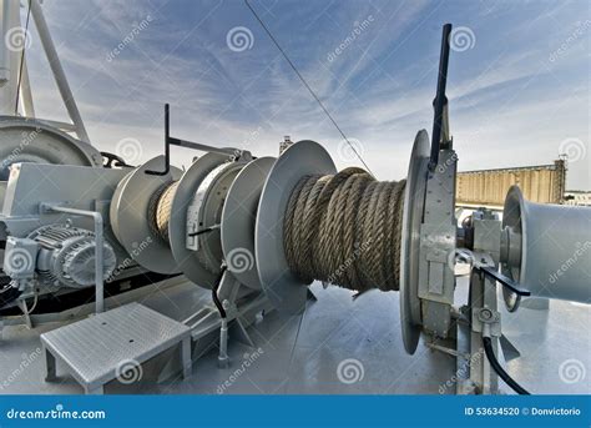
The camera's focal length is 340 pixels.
Question: what is distance of the long metal lever @ <440, 97> to the camera
Reply in plain English.
Answer: About 1.22 metres.

Question: Between the metal grating platform and the metal pipe @ <96, 251>, which is at greater depth? Reply in plain English.
Answer: My answer is the metal pipe.

Question: What's the z-distance of the spot at pixel <297, 253> from the camera? Reply in plain English.
Answer: 1.70 metres.

